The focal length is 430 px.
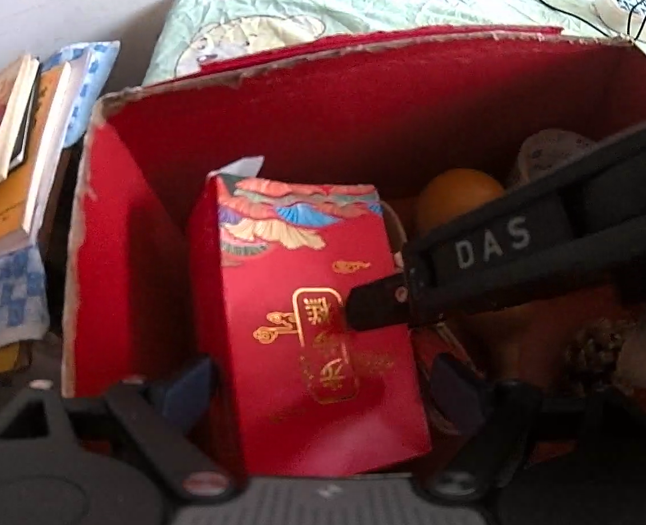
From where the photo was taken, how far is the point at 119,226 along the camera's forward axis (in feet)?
0.497

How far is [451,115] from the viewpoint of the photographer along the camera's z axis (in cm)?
19.4

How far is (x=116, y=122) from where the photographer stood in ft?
0.497

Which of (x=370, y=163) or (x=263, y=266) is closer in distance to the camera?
(x=263, y=266)

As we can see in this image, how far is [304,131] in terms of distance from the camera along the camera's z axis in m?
0.186

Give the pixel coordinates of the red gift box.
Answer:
[313,327]

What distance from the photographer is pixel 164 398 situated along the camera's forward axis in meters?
0.101

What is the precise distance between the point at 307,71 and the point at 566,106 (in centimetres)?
15.0

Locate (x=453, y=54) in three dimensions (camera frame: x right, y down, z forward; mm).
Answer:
(56, -89, 160)

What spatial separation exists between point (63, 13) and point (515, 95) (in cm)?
51.2

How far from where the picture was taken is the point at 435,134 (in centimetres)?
20.3

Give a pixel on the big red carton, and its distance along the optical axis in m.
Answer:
[377,104], 0.179 m

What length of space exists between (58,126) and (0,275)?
14.3 cm

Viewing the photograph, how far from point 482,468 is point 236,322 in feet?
0.334

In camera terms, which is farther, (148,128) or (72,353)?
(148,128)

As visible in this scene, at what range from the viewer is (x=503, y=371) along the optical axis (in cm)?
20.3

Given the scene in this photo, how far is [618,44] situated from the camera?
15.9cm

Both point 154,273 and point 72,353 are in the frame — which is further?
point 154,273

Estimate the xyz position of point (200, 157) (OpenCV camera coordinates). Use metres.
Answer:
(-0.055, -0.047, 0.183)
